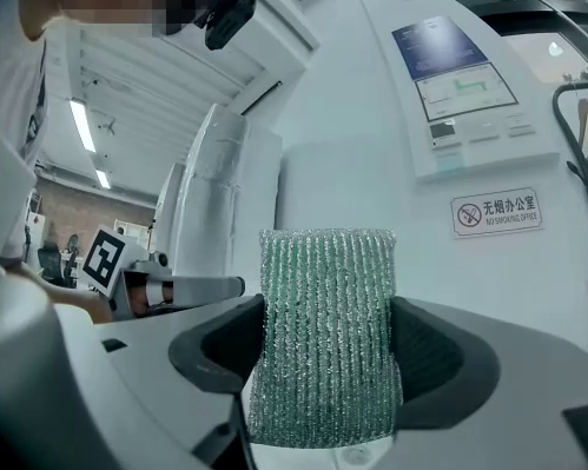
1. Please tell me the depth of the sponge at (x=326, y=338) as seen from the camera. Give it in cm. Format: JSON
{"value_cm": 8.0}
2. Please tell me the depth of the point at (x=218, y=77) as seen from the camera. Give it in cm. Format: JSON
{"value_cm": 126.1}
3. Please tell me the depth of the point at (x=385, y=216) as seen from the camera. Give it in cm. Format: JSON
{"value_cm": 50.0}
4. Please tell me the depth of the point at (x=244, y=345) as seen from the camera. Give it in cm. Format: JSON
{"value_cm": 7.4}
